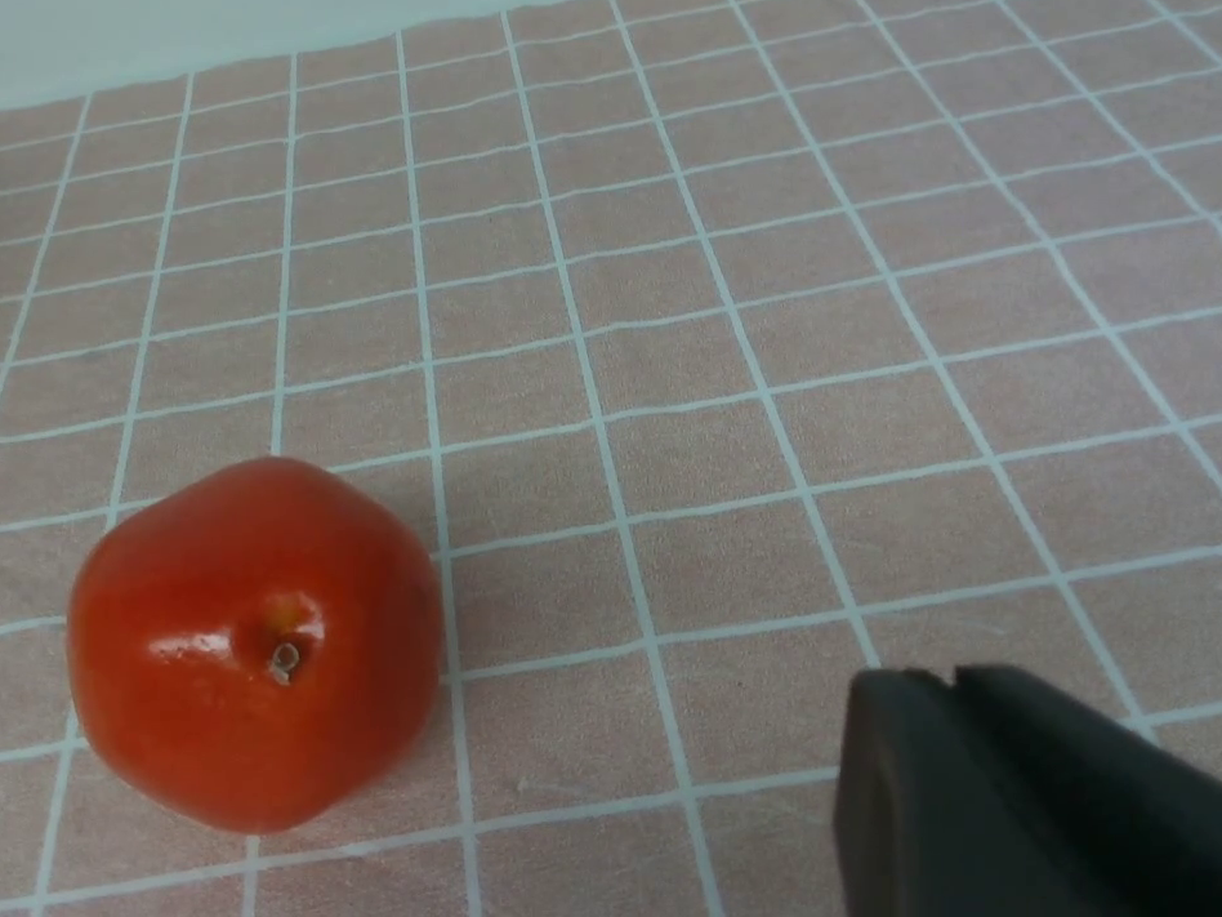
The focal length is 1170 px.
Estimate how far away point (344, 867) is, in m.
0.256
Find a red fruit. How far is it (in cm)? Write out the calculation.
Position in the image: (257, 611)
Endpoints: (91, 745), (422, 546)
Size in the image = √((422 - 91)² + (745 - 546)²) = 386 px
Real size ≈ 7.8 cm
Distance from the camera = focal length · real size / size in the image = 1170 · 7.8 / 386 = 23.6 cm
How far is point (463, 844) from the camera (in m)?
0.255
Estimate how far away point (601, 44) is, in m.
0.504
